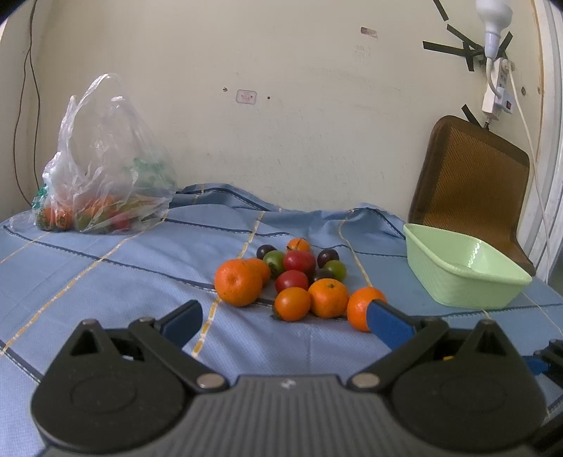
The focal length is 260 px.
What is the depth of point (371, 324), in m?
0.13
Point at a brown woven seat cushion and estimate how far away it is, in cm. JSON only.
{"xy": [472, 184], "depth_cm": 44.0}
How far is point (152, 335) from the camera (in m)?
0.08
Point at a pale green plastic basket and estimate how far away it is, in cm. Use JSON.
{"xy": [497, 280], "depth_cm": 22.0}
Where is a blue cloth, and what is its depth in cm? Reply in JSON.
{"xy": [116, 280], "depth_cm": 21.6}
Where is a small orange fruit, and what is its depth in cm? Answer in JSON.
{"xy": [237, 281], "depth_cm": 20.9}
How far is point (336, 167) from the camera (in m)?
0.45
